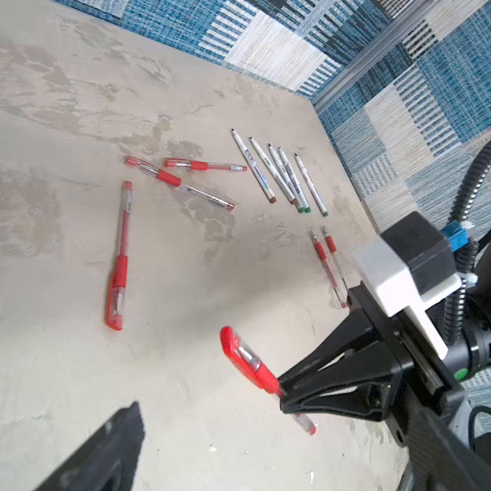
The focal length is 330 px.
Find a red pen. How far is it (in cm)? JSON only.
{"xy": [117, 288], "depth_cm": 29.7}
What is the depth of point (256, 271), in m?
0.441
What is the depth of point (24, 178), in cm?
28.9
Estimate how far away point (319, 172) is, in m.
0.711
